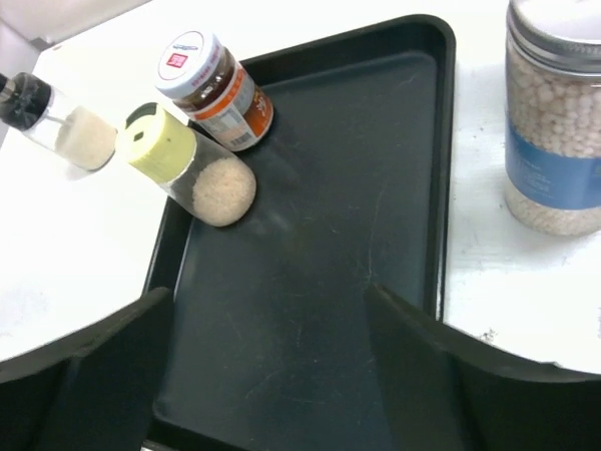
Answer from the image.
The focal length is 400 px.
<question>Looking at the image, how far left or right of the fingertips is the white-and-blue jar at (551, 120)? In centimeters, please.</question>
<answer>right 10.3</answer>
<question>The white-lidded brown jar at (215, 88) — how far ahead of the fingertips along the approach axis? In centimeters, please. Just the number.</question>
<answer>20.3</answer>
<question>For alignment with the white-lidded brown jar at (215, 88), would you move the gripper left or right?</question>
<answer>left</answer>
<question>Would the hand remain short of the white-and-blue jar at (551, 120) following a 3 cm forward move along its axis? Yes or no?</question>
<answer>Yes.</answer>
